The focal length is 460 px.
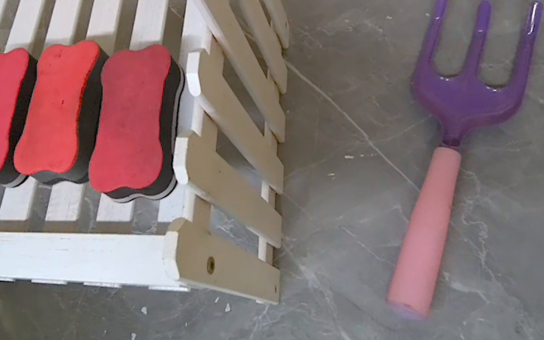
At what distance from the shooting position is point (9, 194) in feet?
0.807

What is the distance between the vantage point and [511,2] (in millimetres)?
353

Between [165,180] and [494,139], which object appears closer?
[165,180]

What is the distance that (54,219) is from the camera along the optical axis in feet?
0.771

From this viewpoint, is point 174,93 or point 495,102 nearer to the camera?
point 174,93

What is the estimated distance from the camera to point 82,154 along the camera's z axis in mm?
224

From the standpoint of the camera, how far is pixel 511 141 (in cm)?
32.7

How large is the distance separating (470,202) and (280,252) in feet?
0.428

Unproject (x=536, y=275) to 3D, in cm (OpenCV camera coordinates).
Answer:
(15.9, 5.7, 30.3)

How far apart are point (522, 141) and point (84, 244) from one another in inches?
11.09

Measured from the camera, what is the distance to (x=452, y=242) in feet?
1.045

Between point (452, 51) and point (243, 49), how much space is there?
180 millimetres

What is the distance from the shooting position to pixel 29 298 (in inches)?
14.83

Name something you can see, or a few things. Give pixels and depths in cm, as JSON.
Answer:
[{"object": "purple garden fork", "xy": [467, 96], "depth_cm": 33.3}]

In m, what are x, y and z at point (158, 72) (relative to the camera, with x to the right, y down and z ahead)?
(-0.057, -0.046, 0.224)

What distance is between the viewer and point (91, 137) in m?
0.229

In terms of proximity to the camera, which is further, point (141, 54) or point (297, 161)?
point (297, 161)

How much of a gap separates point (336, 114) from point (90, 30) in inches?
7.43
